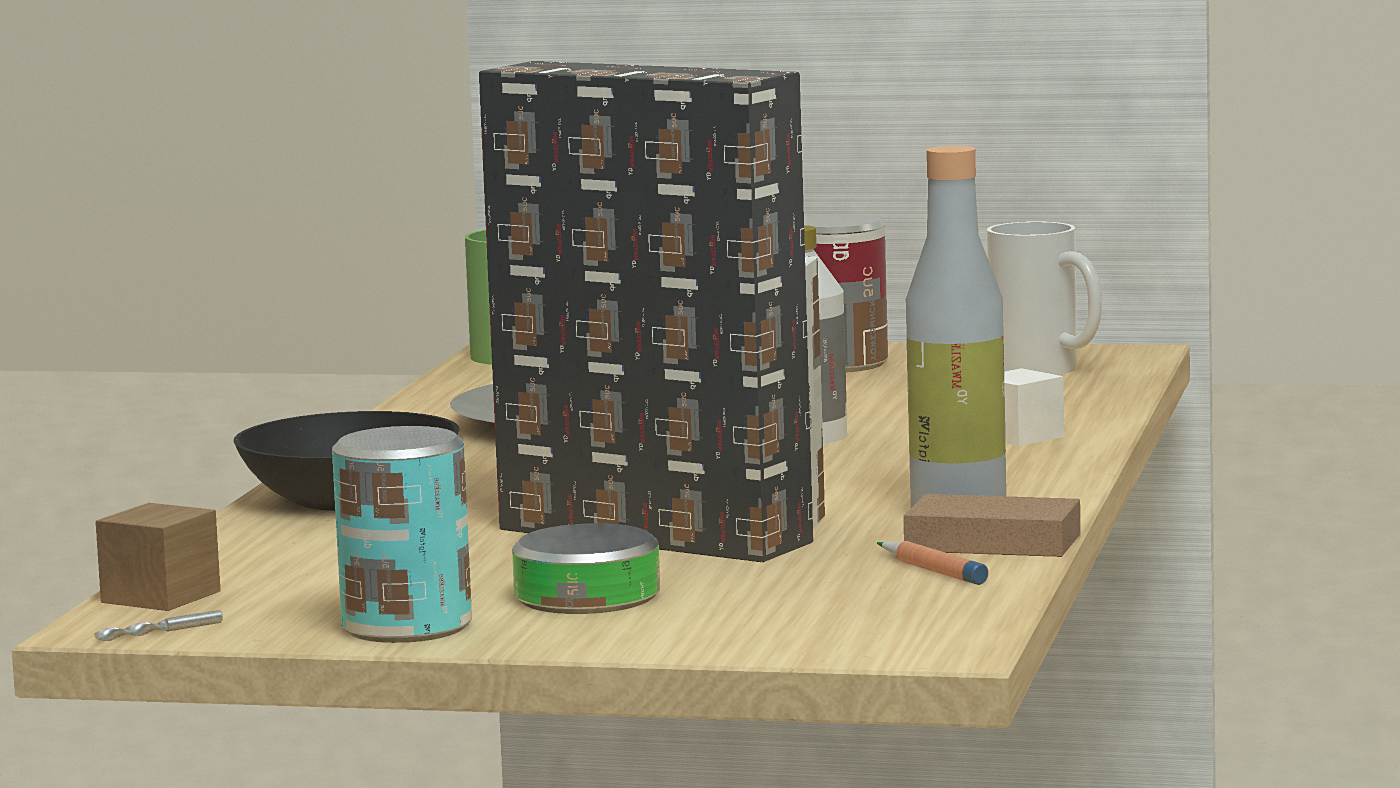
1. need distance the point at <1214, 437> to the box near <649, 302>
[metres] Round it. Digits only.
4.4
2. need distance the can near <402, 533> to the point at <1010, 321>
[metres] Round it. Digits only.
0.8
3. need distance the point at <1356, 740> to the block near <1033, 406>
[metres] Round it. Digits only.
2.3
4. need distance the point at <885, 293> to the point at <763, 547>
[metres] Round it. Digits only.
0.6
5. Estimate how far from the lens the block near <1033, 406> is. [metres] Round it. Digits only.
2.6
